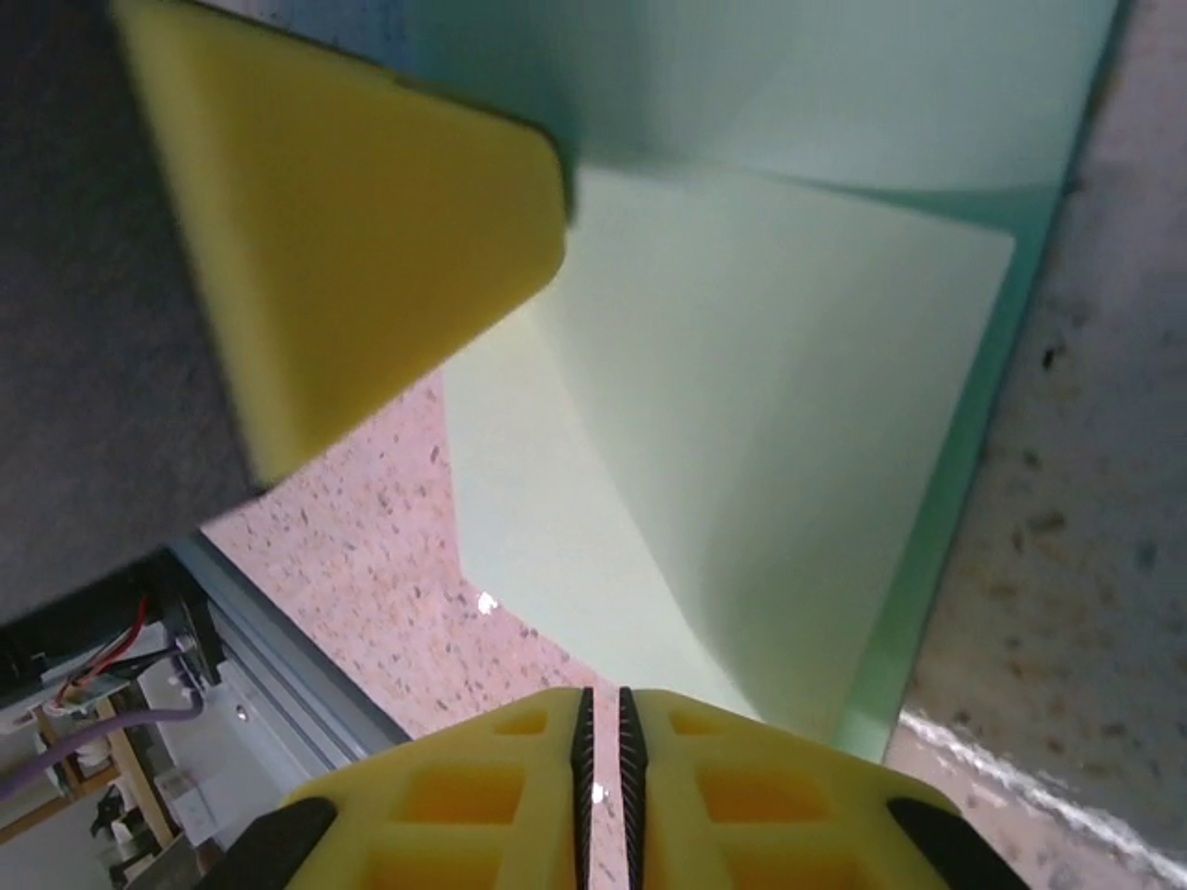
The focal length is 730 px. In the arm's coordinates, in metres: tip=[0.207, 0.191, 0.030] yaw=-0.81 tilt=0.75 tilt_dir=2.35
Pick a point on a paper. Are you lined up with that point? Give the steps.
Paper: at (698, 436)
Where the gripper would land if it went straight down: (723, 623)
Gap right in the picture ≈ -0.006 m
Gap up in the picture ≈ 0.029 m
Picture right, in the arm's axes = (cos(yaw), sin(yaw)) = (cos(-0.81), sin(-0.81)) = (0.689, -0.724)
Picture up, in the arm's axes = (-sin(yaw), cos(yaw)) = (0.724, 0.689)
Move = gap right * picture right + gap up * picture up = -0.006 * (0.689, -0.724) + 0.029 * (0.724, 0.689) = (0.017, 0.024) m
Goal = tip + move = (0.207, 0.191) + (0.017, 0.024) = (0.224, 0.215) m
Length of the move = sqrt(0.017^2 + 0.024^2) = 0.029 m
Lined up (within 0.02 m)? 0.029 >= 0.02, so no
